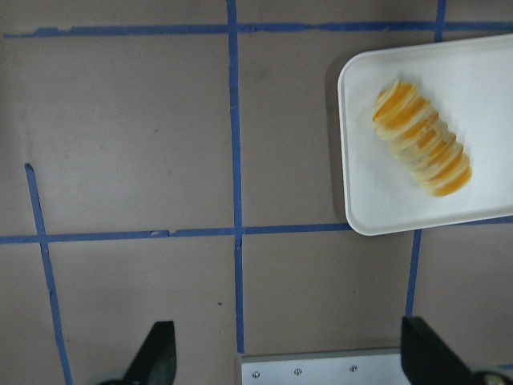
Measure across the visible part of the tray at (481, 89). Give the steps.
Real size ≈ 22.7 cm
Edge pixels: (422, 44), (437, 225)
Size in pixels = √((437 − 422)² + (225 − 44)²) = 182 px
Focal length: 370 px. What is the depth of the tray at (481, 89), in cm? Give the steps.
Distance = focal length × real size / size in pixels = 370 × 22.7 / 182 = 46.1 cm
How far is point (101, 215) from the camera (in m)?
0.463
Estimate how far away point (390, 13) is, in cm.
42.0
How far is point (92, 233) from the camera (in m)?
0.469
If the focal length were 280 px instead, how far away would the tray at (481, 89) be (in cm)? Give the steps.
Distance = focal length × real size / size in pixels = 280 × 22.7 / 182 = 34.9 cm
